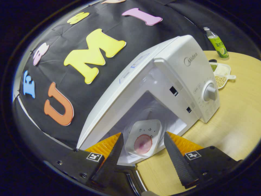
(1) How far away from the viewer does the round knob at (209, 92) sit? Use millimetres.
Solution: around 110 millimetres
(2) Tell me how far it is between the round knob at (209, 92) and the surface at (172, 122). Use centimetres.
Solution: around 17.1 centimetres
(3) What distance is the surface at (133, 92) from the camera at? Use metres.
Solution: around 0.129 metres
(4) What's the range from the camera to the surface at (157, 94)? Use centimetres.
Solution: around 14.1 centimetres
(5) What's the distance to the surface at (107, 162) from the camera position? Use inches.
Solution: around 2.5 inches
